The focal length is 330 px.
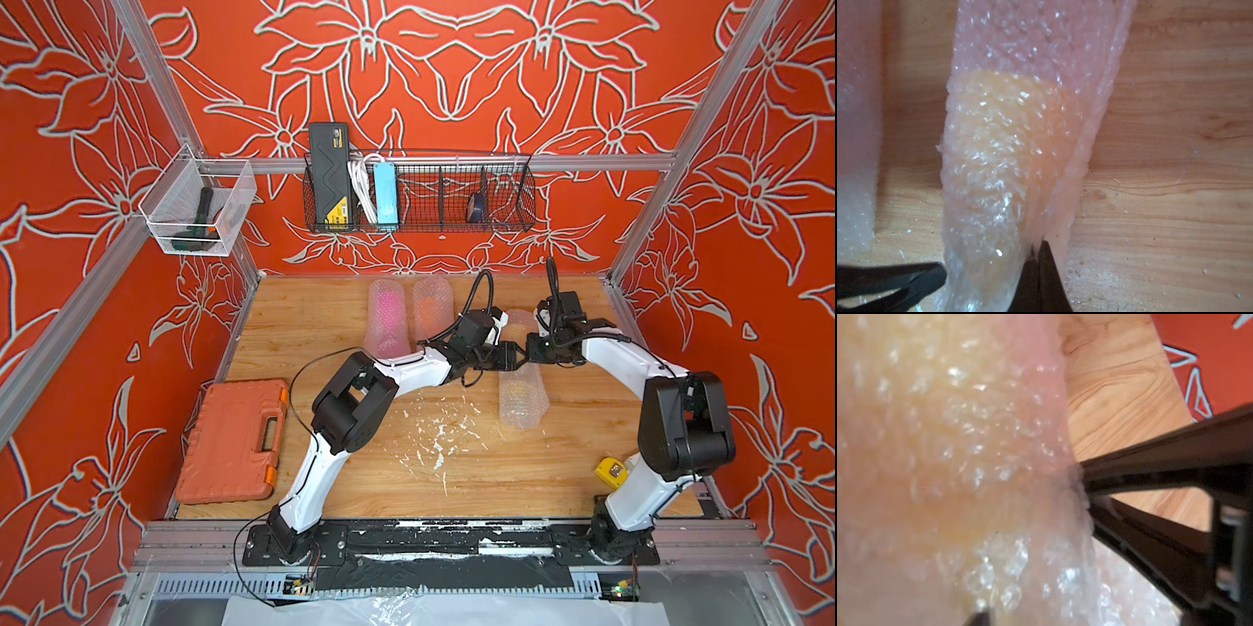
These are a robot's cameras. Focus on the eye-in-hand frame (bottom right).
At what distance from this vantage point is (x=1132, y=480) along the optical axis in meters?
0.117

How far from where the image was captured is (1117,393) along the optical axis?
29.7 centimetres

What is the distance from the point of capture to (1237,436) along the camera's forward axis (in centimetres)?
9.2

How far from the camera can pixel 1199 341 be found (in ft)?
1.425

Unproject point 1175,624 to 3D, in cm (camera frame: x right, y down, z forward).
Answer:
(10.9, 11.9, 26.7)

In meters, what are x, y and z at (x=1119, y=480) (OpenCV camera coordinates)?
(0.029, 0.003, 0.121)

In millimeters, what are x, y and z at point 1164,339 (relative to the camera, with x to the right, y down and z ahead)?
(181, -184, 463)

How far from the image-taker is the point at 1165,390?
36.3cm

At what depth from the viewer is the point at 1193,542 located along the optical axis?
0.129 meters

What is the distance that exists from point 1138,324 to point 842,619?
1.144 feet

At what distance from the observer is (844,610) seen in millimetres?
145

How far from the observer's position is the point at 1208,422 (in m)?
0.107

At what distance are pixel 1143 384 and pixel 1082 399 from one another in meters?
0.105

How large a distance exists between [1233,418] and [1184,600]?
0.218 ft

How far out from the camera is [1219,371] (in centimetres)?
43.3
